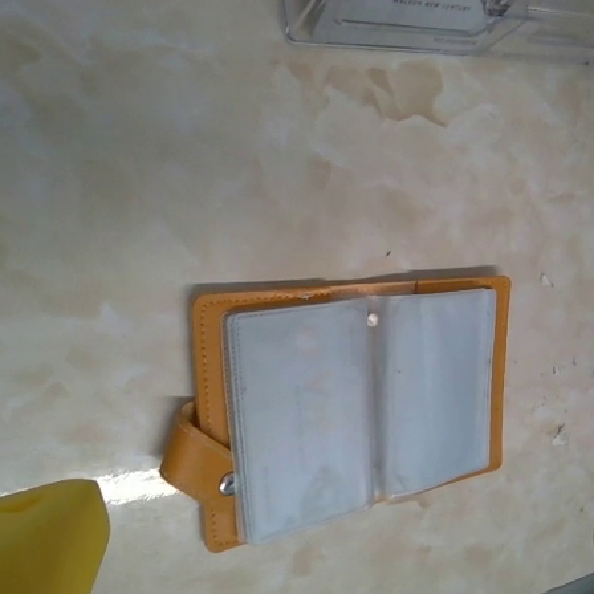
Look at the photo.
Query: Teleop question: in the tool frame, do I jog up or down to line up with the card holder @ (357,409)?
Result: down
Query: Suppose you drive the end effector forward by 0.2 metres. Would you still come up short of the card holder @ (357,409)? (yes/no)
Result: no
